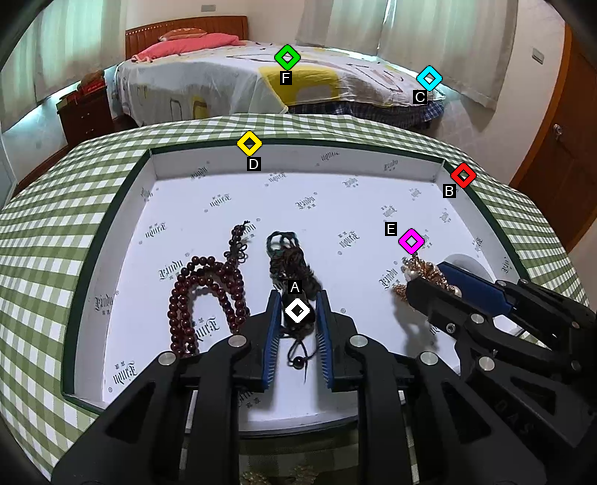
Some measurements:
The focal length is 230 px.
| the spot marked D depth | 7.6 in |
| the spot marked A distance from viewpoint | 4.6 in |
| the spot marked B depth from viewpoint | 11.2 in |
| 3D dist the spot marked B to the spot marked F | 23.7 in |
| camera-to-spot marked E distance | 7.0 in |
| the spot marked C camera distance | 40.0 in |
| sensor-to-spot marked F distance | 21.2 in |
